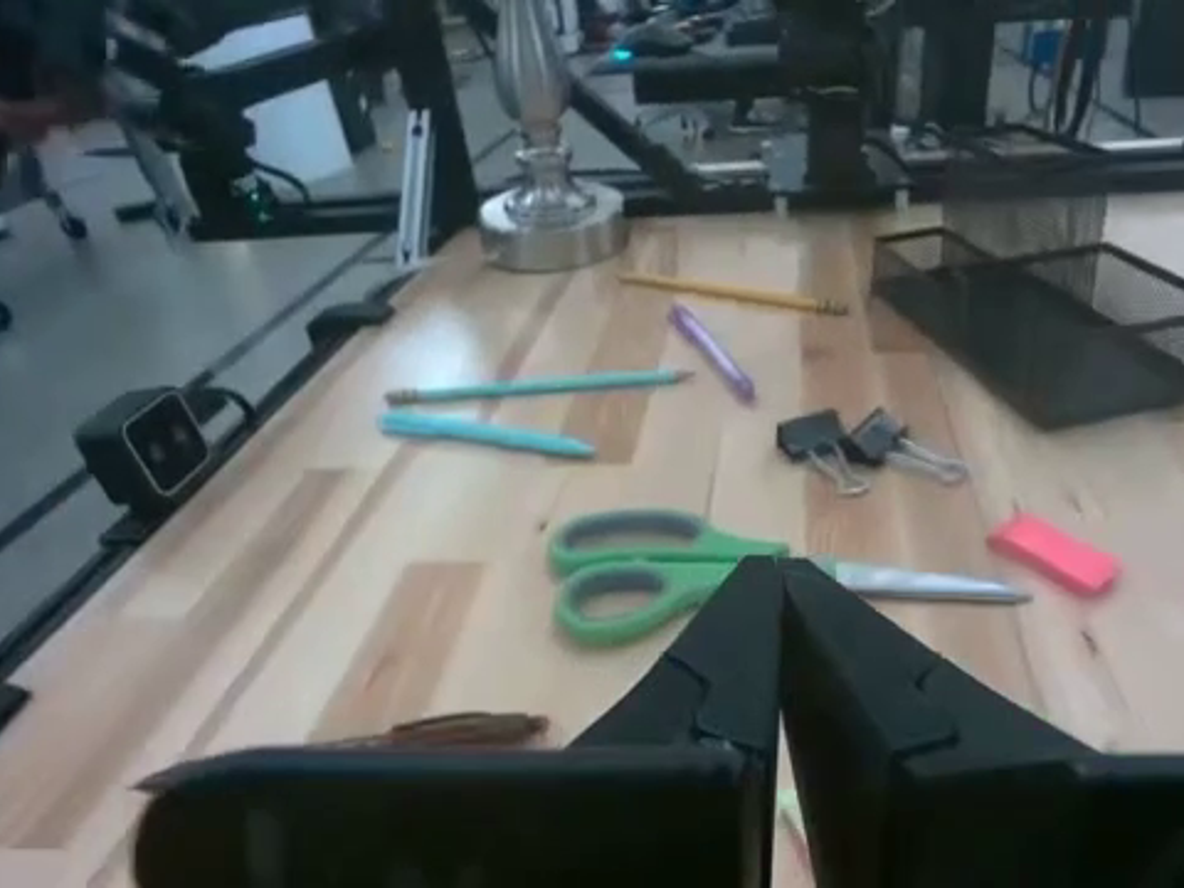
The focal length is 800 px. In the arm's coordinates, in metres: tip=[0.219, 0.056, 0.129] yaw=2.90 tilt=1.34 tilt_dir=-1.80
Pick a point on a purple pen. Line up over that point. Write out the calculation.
Purple pen: at (684, 319)
Where the gripper would land: below the image
Offset right in the image ≈ -0.027 m
Offset up in the image ≈ 0.417 m
Image right, in the arm's axes = (cos(yaw), sin(yaw)) = (cos(2.90), sin(2.90)) = (-0.971, 0.239)
Image up, in the arm's axes = (-sin(yaw), cos(yaw)) = (-0.239, -0.971)
Move = offset right × image right + offset up × image up = -0.027 × (-0.971, 0.239) + 0.417 × (-0.239, -0.971) = (-0.073, -0.411) m
Target = tip + move = (0.219, 0.056) + (-0.073, -0.411) = (0.146, -0.355) m
Distance to move = √((-0.073)² + (-0.411)²) = 0.417 m
Lined up before moving (within 0.02 m)? 0.417 ≥ 0.02, so no
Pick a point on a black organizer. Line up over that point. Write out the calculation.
Black organizer: at (1084, 331)
Where the gripper would land: below the image
Offset right in the image ≈ 0.179 m
Offset up in the image ≈ 0.287 m
Image right, in the arm's axes = (cos(yaw), sin(yaw)) = (cos(2.90), sin(2.90)) = (-0.971, 0.239)
Image up, in the arm's axes = (-sin(yaw), cos(yaw)) = (-0.239, -0.971)
Move = offset right × image right + offset up × image up = 0.179 × (-0.971, 0.239) + 0.287 × (-0.239, -0.971) = (-0.242, -0.236) m
Target = tip + move = (0.219, 0.056) + (-0.242, -0.236) = (-0.023, -0.180) m
Distance to move = √((-0.242)² + (-0.236)²) = 0.338 m
Lined up before moving (within 0.02 m)? 0.338 ≥ 0.02, so no
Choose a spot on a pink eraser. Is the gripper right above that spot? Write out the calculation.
Pink eraser: at (1029, 541)
Where the gripper would land: below the image
Offset right in the image ≈ 0.120 m
Offset up in the image ≈ 0.174 m
Image right, in the arm's axes = (cos(yaw), sin(yaw)) = (cos(2.90), sin(2.90)) = (-0.971, 0.239)
Image up, in the arm's axes = (-sin(yaw), cos(yaw)) = (-0.239, -0.971)
Move = offset right × image right + offset up × image up = 0.120 × (-0.971, 0.239) + 0.174 × (-0.239, -0.971) = (-0.158, -0.140) m
Target = tip + move = (0.219, 0.056) + (-0.158, -0.140) = (0.061, -0.084) m
Distance to move = √((-0.158)² + (-0.140)²) = 0.211 m
Lined up (within 0.02 m)? 0.211 ≥ 0.02, so no
